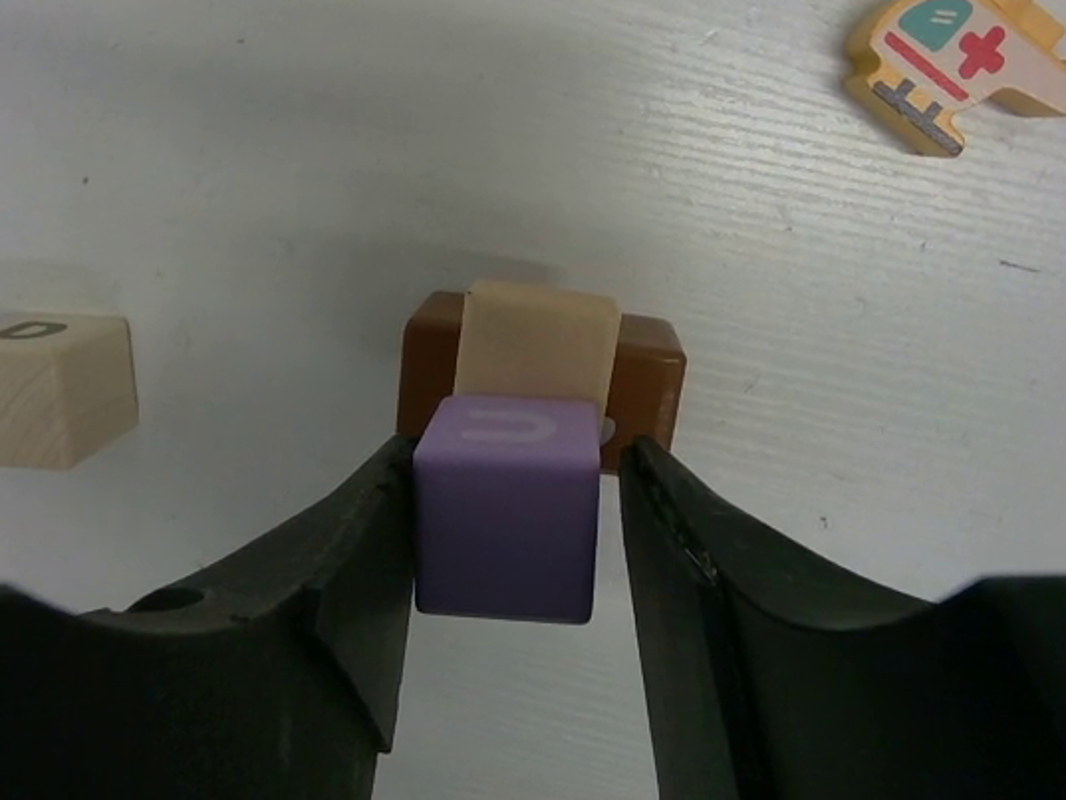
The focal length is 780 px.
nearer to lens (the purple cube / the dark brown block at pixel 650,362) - The purple cube
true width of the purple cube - 2.9 centimetres
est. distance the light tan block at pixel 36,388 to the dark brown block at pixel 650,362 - 13.6 centimetres
